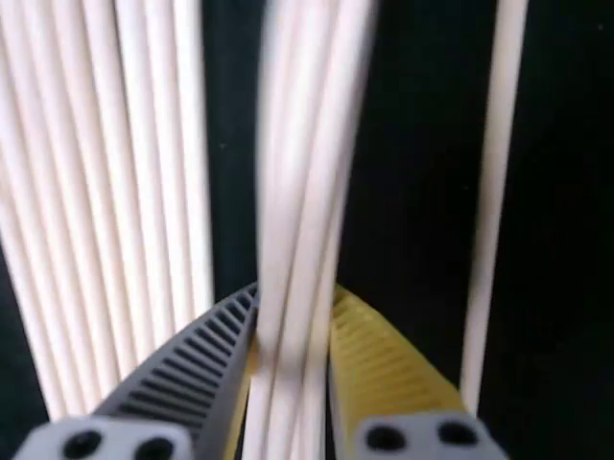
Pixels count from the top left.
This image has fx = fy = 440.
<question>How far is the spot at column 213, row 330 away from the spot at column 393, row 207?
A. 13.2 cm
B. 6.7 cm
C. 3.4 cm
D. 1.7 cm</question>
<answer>B. 6.7 cm</answer>
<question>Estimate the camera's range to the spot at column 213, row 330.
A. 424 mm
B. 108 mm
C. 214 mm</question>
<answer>B. 108 mm</answer>
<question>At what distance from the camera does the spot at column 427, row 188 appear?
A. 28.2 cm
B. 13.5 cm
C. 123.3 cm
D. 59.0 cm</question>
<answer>B. 13.5 cm</answer>
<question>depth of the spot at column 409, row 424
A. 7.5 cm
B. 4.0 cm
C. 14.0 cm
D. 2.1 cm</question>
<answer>A. 7.5 cm</answer>
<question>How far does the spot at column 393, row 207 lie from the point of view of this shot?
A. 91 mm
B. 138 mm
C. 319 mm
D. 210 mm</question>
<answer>B. 138 mm</answer>
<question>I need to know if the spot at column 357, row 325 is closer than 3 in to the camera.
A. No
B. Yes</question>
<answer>A. No</answer>
